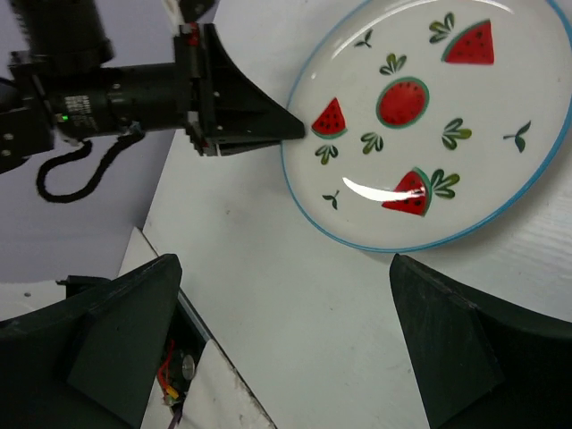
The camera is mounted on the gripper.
Find the distance between point [278, 257] and the camera.
(1) 54.7 centimeters
(2) 36.5 centimeters
2
If you measured straight from point [61, 61] to point [406, 378] with a ruler, what would you get?
(1) 112.0 centimeters
(2) 74.4 centimeters
(3) 49.4 centimeters
(4) 32.8 centimeters
4
How far is point [530, 97] from me, looking through this camera?
(1) 2.3 centimeters
(2) 4.8 centimeters
(3) 21.6 centimeters
(4) 10.2 centimeters
3
Depth estimate for point [141, 307], please.
(1) 11.1 centimeters
(2) 20.0 centimeters
1
Based on this photo, what's the distance between point [54, 137] and point [530, 97]?
(1) 74.7 centimeters
(2) 34.0 centimeters
2
What is the distance between the camera and point [54, 137]?
(1) 57.3 centimeters
(2) 27.5 centimeters
(3) 6.3 centimeters
(4) 13.2 centimeters
2
Depth estimate for point [406, 378], please.
(1) 129.7 centimeters
(2) 23.6 centimeters
(3) 41.6 centimeters
(4) 73.5 centimeters
2
